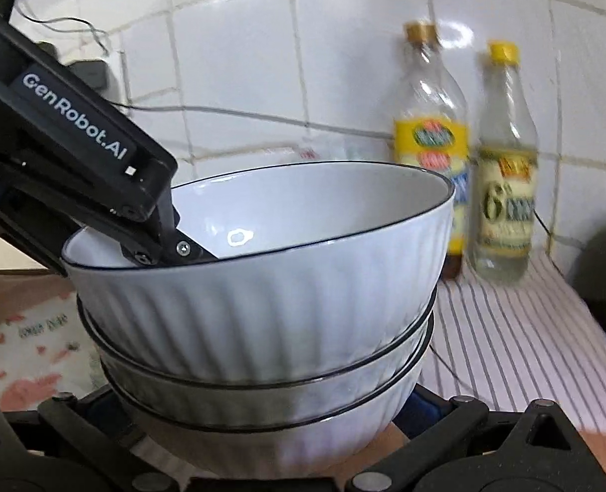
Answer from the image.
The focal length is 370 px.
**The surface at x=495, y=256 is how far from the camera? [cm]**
About 34.6 cm.

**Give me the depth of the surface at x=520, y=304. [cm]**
About 30.8 cm.

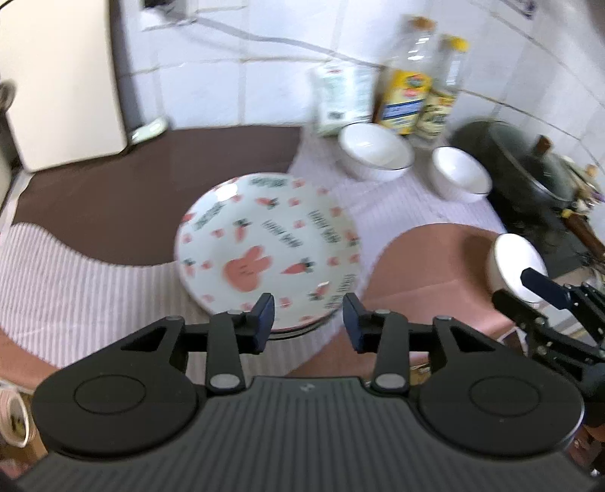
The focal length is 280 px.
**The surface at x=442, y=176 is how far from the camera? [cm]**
About 41.2 cm.

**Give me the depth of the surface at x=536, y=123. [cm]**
About 58.9 cm.

